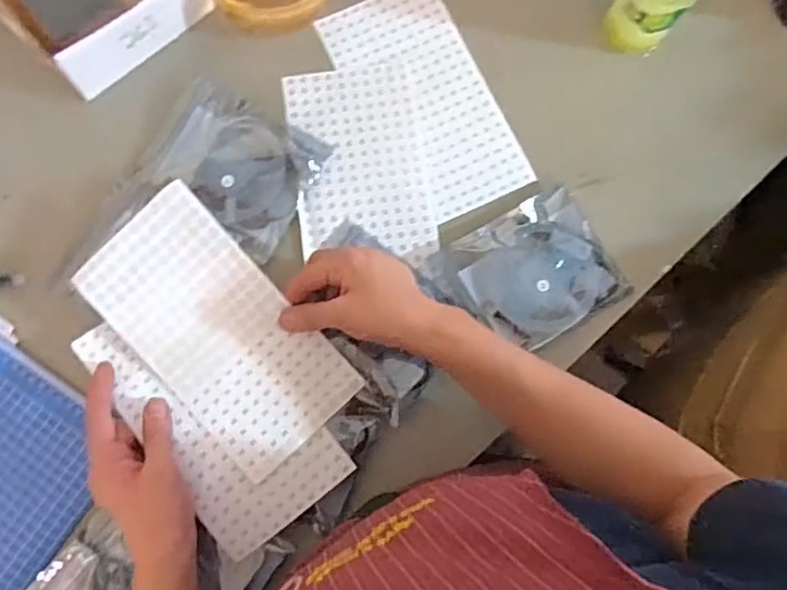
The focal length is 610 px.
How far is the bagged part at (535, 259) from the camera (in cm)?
54.7
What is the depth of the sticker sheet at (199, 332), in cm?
50.4
